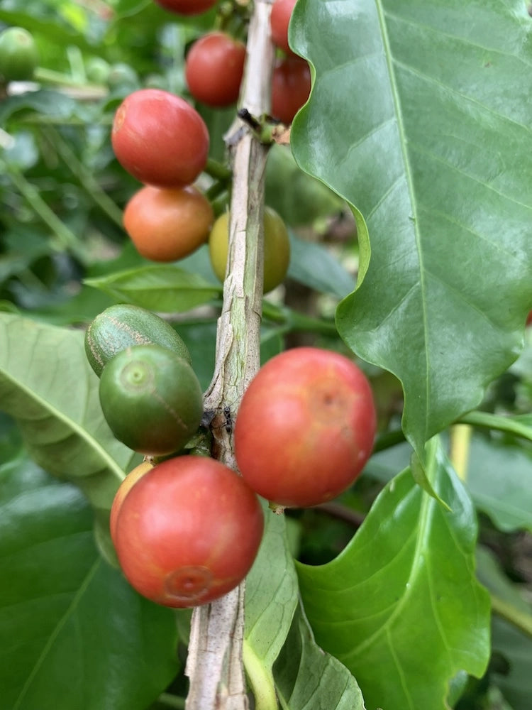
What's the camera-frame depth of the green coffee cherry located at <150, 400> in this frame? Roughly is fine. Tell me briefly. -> About 9 cm.
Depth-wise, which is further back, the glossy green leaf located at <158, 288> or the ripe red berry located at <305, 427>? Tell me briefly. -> The glossy green leaf, by depth.
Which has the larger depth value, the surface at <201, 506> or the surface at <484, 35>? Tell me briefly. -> That's the surface at <484, 35>.
